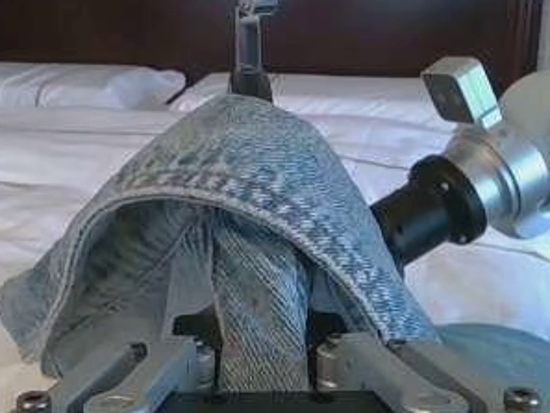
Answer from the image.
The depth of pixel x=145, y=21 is 211.1 centimetres.
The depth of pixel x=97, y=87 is 181.6 centimetres.
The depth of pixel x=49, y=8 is 216.5 centimetres.
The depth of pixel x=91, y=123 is 133.8 centimetres.
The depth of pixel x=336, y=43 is 202.1 centimetres.
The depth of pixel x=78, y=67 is 207.4 centimetres.
